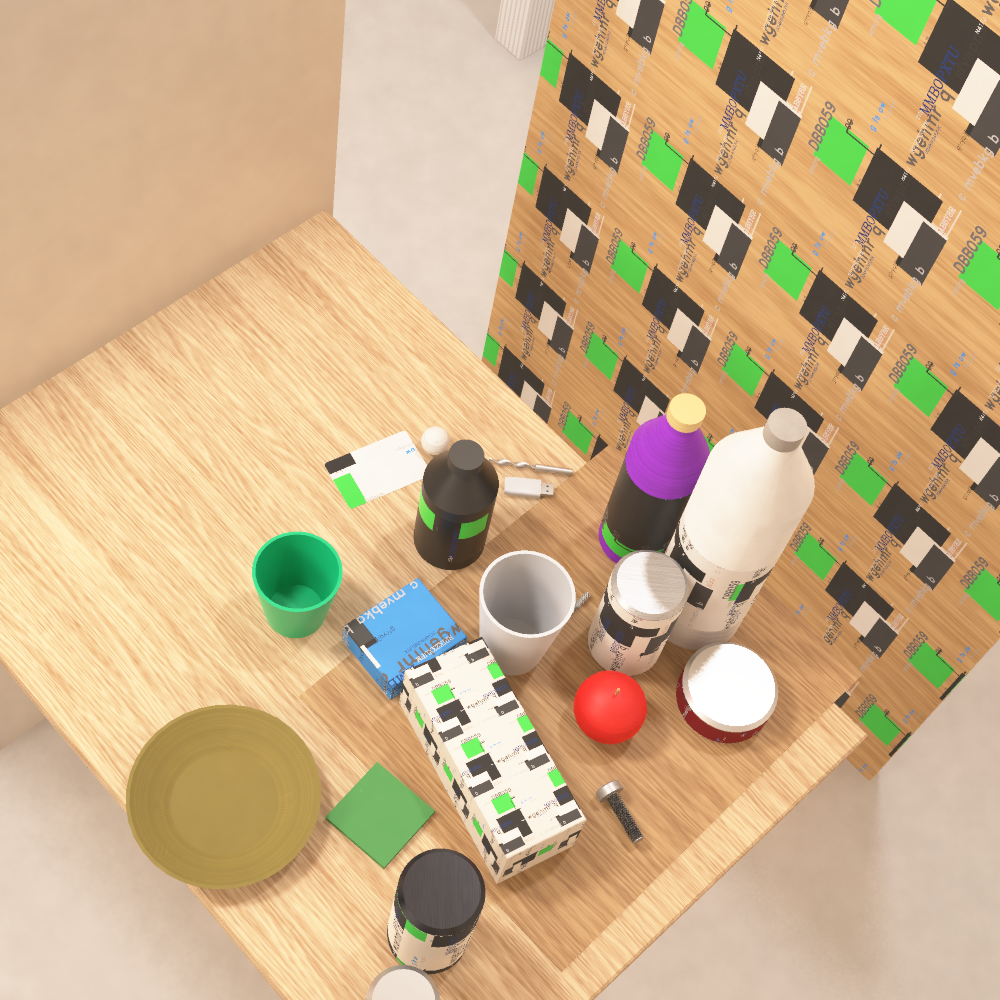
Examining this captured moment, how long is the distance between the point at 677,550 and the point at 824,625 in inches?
28.20

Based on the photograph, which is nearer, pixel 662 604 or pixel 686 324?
pixel 662 604

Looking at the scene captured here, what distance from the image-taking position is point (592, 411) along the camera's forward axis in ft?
7.196

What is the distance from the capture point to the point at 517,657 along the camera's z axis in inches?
55.65

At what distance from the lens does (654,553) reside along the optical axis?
1.398m

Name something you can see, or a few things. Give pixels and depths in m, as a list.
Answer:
- cup [523,608]: 1.469 m
- can [435,910]: 1.227 m

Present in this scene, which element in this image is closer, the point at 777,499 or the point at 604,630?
the point at 777,499

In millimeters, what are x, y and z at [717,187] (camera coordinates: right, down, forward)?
(227, -326, 1738)

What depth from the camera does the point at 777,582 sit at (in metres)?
2.089

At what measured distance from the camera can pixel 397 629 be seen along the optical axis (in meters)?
1.436

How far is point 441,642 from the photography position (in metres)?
1.435

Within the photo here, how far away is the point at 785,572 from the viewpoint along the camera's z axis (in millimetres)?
2062

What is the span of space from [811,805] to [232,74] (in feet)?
4.075

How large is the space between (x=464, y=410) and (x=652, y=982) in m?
0.832

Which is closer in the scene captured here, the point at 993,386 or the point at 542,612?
the point at 542,612

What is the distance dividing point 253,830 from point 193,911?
2.300ft

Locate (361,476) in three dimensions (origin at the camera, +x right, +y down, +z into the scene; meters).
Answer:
(-0.128, -0.022, 1.541)

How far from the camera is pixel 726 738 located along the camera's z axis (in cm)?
143.9
